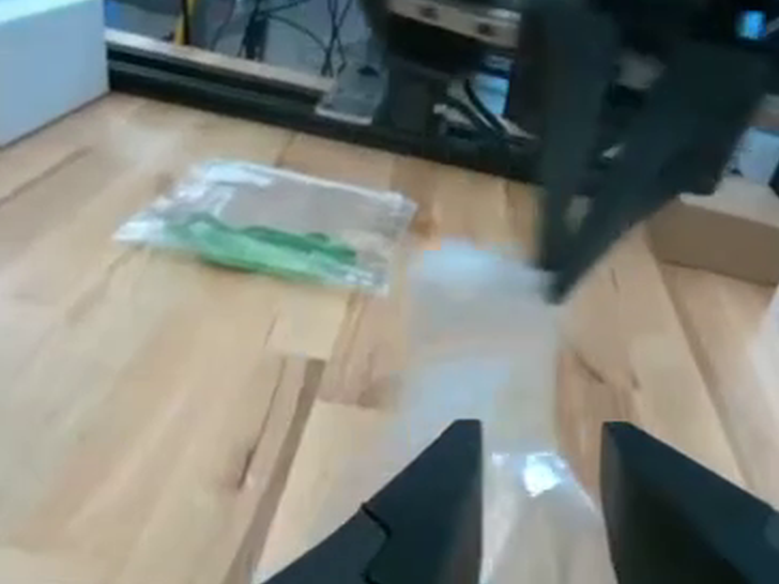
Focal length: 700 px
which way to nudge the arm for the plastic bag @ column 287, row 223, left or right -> left
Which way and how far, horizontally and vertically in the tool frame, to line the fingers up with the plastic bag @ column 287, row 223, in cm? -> left: 14.3 centimetres and down: 3.5 centimetres
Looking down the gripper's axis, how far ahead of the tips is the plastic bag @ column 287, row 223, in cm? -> roughly 37.3 centimetres
